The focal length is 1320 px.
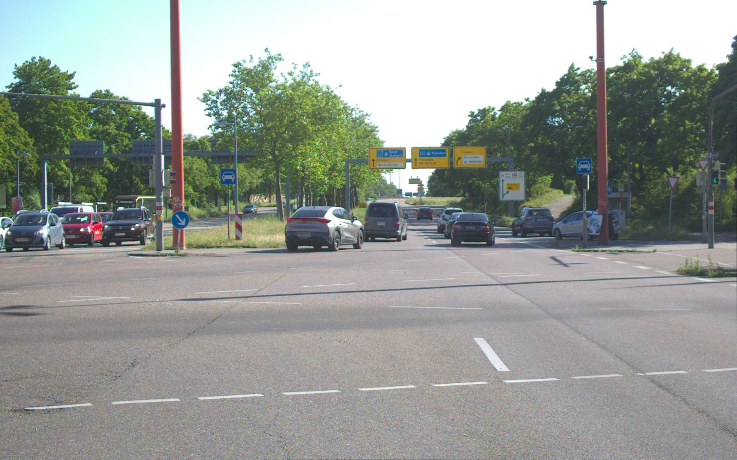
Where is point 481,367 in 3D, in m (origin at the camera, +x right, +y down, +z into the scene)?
(1.14, 1.39, 12.95)

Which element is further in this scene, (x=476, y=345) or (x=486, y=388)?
(x=476, y=345)

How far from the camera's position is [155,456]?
27.2 feet

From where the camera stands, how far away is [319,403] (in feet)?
34.7

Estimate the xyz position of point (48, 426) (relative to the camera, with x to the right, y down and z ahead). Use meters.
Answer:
(-2.30, 1.45, 9.53)

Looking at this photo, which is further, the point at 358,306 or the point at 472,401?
the point at 358,306

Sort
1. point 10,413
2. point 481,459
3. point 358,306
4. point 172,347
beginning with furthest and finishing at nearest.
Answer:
point 358,306 > point 172,347 > point 10,413 > point 481,459

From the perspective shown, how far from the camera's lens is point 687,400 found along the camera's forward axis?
427 inches

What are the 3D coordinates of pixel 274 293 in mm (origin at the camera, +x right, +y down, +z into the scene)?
(-1630, 1200, 23341)

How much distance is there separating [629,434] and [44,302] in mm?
13807

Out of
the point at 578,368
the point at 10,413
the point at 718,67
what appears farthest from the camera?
the point at 718,67

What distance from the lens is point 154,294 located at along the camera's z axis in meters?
23.0

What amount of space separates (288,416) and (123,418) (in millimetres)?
1241

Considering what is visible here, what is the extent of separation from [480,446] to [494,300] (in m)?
12.8

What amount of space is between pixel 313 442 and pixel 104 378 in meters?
3.76

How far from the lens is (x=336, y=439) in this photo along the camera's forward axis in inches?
356

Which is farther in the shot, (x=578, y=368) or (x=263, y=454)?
(x=578, y=368)

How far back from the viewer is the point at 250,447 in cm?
871

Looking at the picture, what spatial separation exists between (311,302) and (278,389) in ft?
31.9

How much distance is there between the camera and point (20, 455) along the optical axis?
8411 millimetres

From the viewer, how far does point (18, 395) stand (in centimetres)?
1122

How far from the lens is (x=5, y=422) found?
380 inches

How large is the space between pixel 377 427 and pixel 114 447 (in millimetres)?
1908
